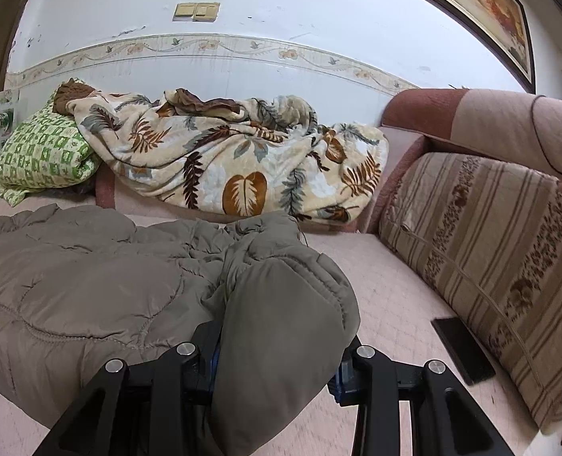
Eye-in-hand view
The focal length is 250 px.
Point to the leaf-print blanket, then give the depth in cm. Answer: [237, 166], 59.8 centimeters
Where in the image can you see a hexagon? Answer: This photo doesn't show any hexagon.
